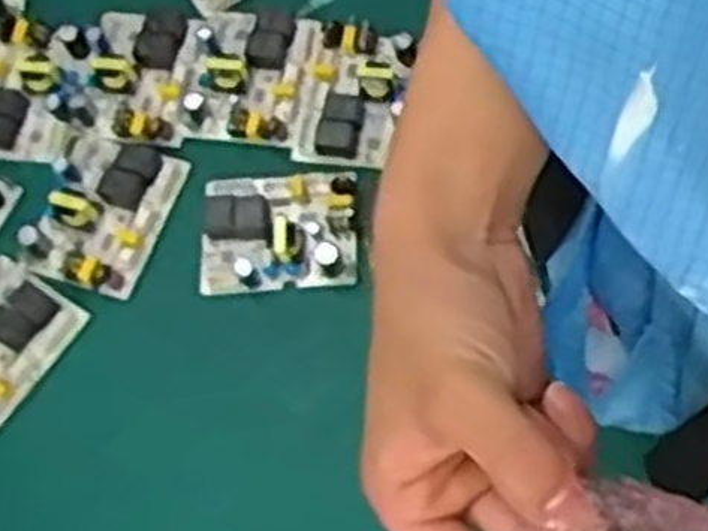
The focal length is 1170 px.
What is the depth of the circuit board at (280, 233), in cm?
60.3
